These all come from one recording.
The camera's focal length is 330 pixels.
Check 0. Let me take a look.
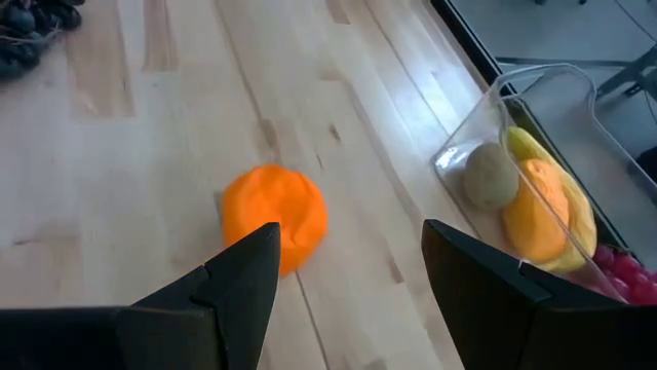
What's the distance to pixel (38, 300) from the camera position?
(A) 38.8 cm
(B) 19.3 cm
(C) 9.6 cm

(B) 19.3 cm

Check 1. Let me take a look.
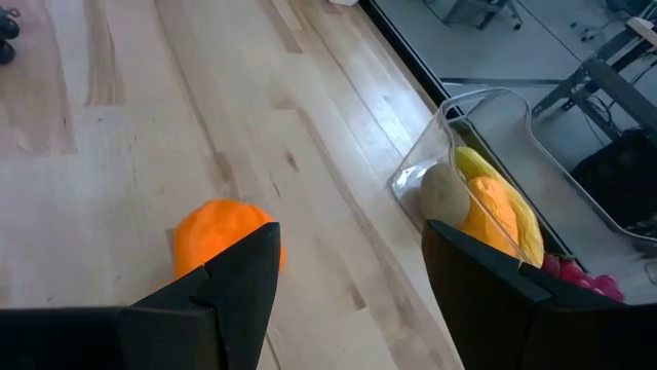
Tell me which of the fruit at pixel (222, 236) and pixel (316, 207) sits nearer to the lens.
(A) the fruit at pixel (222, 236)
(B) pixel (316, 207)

(A) the fruit at pixel (222, 236)

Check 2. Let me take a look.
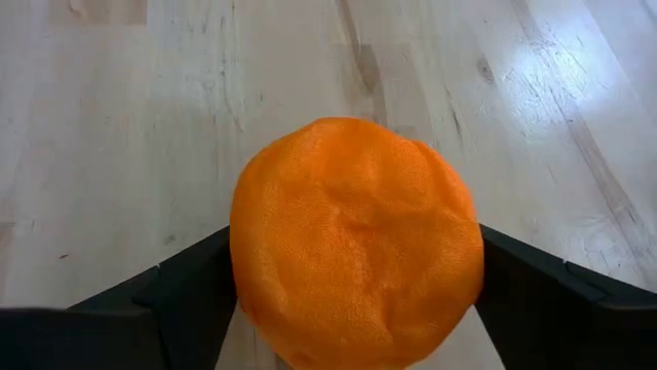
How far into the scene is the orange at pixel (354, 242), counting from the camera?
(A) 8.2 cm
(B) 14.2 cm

(A) 8.2 cm

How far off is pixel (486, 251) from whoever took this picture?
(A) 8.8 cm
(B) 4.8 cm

(A) 8.8 cm

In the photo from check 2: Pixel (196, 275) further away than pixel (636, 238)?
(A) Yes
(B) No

(B) No

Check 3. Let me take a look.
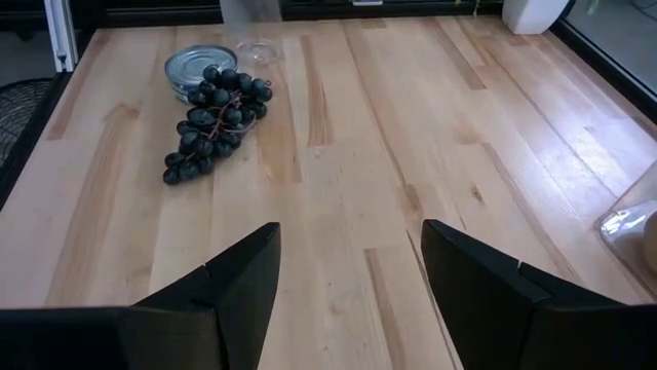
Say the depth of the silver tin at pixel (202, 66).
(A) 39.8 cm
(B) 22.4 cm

(A) 39.8 cm

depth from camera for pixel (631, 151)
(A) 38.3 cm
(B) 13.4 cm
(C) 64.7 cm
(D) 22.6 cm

(A) 38.3 cm

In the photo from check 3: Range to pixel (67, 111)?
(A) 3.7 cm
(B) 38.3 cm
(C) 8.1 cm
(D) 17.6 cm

(B) 38.3 cm

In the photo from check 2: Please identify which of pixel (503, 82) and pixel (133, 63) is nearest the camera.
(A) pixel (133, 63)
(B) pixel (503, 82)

(A) pixel (133, 63)

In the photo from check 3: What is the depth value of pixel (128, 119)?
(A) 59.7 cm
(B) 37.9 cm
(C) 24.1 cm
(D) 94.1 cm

(B) 37.9 cm

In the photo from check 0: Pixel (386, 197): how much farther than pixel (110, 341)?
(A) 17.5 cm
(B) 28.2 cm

(B) 28.2 cm

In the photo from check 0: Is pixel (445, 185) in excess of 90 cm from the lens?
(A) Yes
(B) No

(B) No

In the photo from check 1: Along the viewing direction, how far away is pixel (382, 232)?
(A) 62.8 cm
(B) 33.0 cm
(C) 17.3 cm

(B) 33.0 cm

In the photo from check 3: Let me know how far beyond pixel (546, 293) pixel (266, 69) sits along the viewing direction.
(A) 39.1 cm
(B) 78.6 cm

(A) 39.1 cm

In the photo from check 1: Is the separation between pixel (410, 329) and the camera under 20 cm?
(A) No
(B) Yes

(A) No

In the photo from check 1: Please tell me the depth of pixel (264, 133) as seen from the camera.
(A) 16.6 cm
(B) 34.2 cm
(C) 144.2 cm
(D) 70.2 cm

(B) 34.2 cm

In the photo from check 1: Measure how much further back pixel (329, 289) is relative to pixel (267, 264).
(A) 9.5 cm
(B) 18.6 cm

(B) 18.6 cm

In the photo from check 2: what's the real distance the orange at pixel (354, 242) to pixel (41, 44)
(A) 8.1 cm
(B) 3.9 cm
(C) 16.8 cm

(C) 16.8 cm

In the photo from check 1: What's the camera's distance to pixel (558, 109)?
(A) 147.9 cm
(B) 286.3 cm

(B) 286.3 cm

